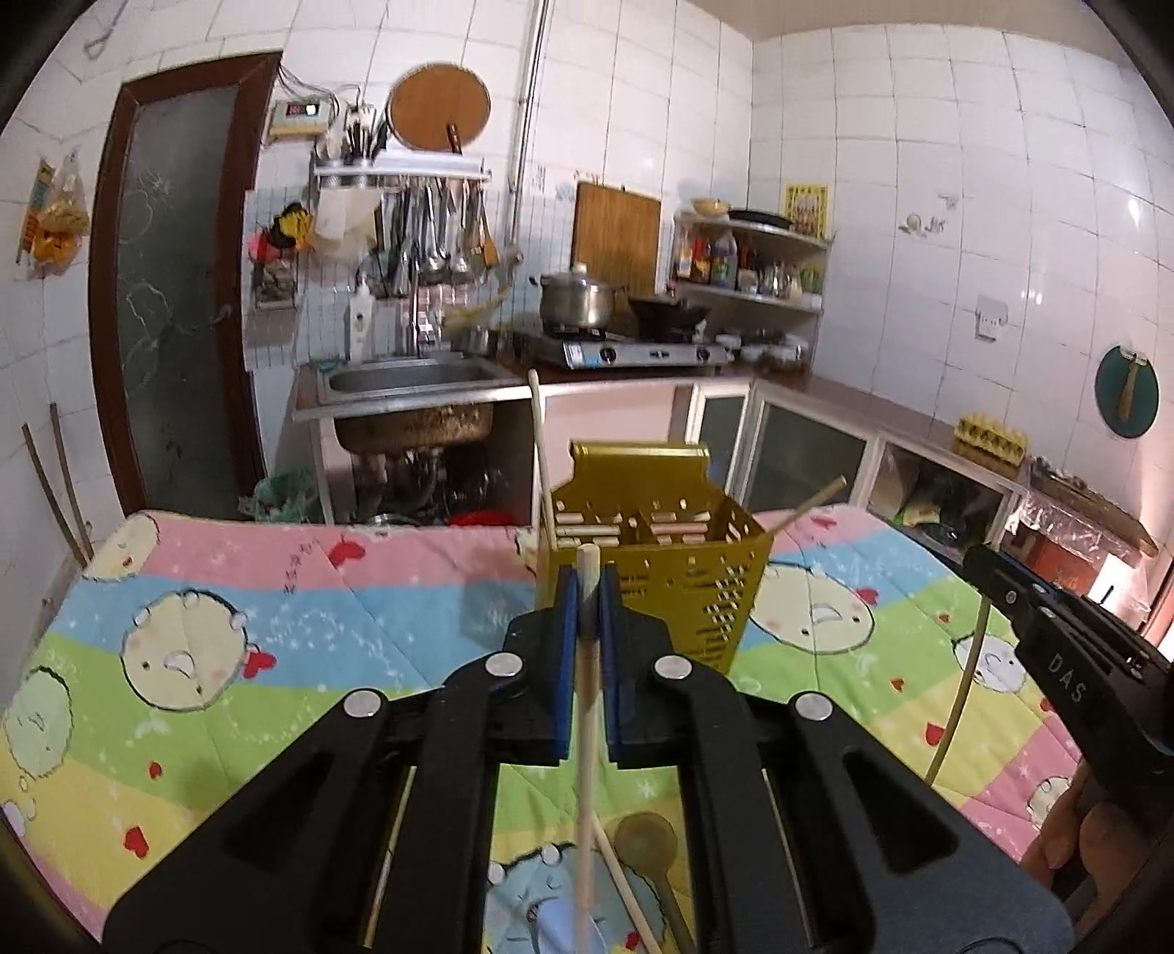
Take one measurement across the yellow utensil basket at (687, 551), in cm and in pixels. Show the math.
Real size ≈ 15.6 cm
Edges: (553, 502), (762, 577)
Size in the image = √((762 − 553)² + (577 − 502)²) = 222 px
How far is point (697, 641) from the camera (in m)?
0.304
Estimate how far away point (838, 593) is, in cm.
41.1
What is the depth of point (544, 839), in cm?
19.1
